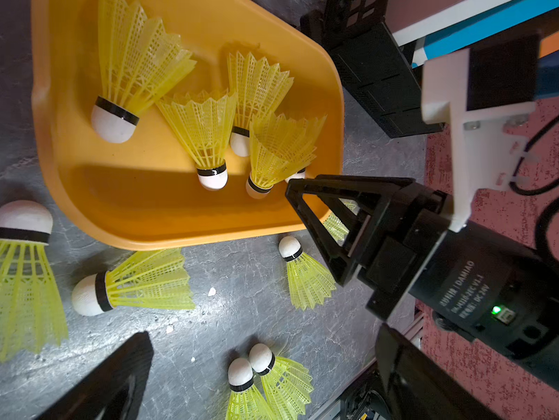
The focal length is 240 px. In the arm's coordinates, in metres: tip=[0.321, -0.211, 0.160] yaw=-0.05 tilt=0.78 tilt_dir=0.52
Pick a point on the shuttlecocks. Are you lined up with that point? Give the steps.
Shuttlecocks: pixel (135, 280)
Where the gripper would land if lowered straight down: (181, 278)
Offset right in the image: about -0.025 m
Offset up in the image: about -0.001 m
Image right, in the arm's axes = (cos(yaw), sin(yaw)) = (cos(-0.05), sin(-0.05)) = (0.999, -0.050)
Image up, in the arm's axes = (-sin(yaw), cos(yaw)) = (0.050, 0.999)
Move = offset right * image right + offset up * image up = -0.025 * (0.999, -0.050) + (-0.001) * (0.050, 0.999) = (-0.025, 0.000) m
Goal = tip + move = (0.321, -0.211) + (-0.025, 0.000) = (0.296, -0.211) m
Distance to move = sqrt((-0.025)^2 + 0.000^2) = 0.025 m
Lined up (within 0.02 m)? 0.025 >= 0.02, so no
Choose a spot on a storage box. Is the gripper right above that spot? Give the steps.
Storage box: pixel (52, 152)
Where the gripper would land if lowered straight down: (181, 278)
Offset right in the image: about -0.063 m
Offset up in the image: about 0.074 m
Image right, in the arm's axes = (cos(yaw), sin(yaw)) = (cos(-0.05), sin(-0.05)) = (0.999, -0.050)
Image up, in the arm's axes = (-sin(yaw), cos(yaw)) = (0.050, 0.999)
Move = offset right * image right + offset up * image up = -0.063 * (0.999, -0.050) + 0.074 * (0.050, 0.999) = (-0.059, 0.077) m
Goal = tip + move = (0.321, -0.211) + (-0.059, 0.077) = (0.262, -0.134) m
Distance to move = sqrt((-0.059)^2 + 0.077^2) = 0.097 m
Lined up (within 0.02 m)? 0.097 >= 0.02, so no
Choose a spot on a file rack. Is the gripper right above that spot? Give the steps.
File rack: pixel (378, 83)
Where the gripper would land if lowered straight down: (181, 278)
Offset right in the image: about 0.290 m
Offset up in the image: about 0.198 m
Image right, in the arm's axes = (cos(yaw), sin(yaw)) = (cos(-0.05), sin(-0.05)) = (0.999, -0.050)
Image up, in the arm's axes = (-sin(yaw), cos(yaw)) = (0.050, 0.999)
Move = offset right * image right + offset up * image up = 0.290 * (0.999, -0.050) + 0.198 * (0.050, 0.999) = (0.300, 0.183) m
Goal = tip + move = (0.321, -0.211) + (0.300, 0.183) = (0.621, -0.028) m
Distance to move = sqrt(0.300^2 + 0.183^2) = 0.351 m
Lined up (within 0.02 m)? 0.351 >= 0.02, so no
